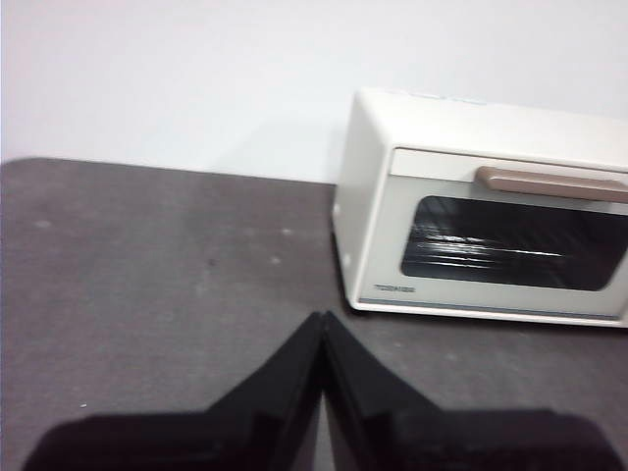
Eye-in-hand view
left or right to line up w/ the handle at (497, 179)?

Right.

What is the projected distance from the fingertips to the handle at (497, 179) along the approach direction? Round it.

25cm.

